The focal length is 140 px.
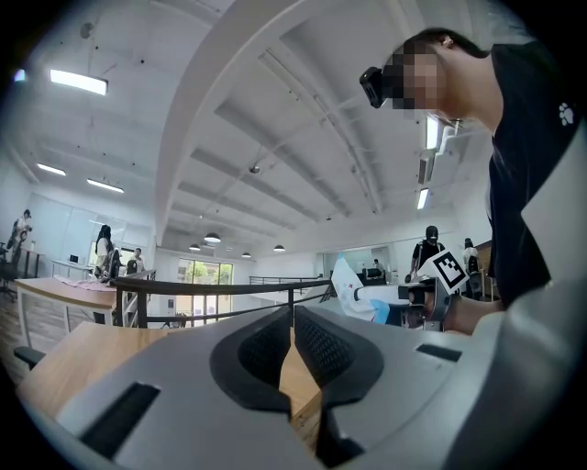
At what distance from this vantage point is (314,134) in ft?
7.899

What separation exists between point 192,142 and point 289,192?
10.415 feet

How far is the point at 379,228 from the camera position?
521.0 cm

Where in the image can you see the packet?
(351, 289)

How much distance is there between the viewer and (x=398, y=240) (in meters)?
4.695

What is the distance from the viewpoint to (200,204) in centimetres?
471.5

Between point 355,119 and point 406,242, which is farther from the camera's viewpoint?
point 406,242

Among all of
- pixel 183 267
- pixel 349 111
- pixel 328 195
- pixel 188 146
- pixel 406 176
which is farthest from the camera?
pixel 183 267

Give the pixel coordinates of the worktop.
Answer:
[83,352]

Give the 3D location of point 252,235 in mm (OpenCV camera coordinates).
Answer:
(-2321, -18, 7726)

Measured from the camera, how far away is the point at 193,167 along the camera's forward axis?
310.3cm

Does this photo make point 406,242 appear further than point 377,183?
Yes

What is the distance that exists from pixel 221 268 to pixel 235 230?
2599 mm

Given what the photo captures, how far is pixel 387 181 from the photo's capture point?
3475mm

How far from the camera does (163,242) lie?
5573 millimetres

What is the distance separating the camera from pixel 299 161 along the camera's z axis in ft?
10.390

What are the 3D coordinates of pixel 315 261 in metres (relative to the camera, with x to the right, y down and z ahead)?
(1.064, 1.251, 6.706)

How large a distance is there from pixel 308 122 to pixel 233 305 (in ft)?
29.304

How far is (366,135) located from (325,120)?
981mm
